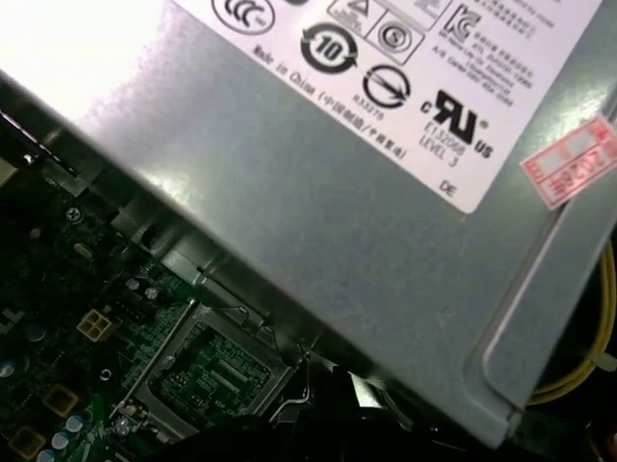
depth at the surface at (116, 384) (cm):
16
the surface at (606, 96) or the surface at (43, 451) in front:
surface at (606, 96)
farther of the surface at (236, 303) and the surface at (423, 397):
surface at (236, 303)
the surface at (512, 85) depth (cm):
5
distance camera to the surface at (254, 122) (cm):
4
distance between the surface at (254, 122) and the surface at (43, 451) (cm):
17
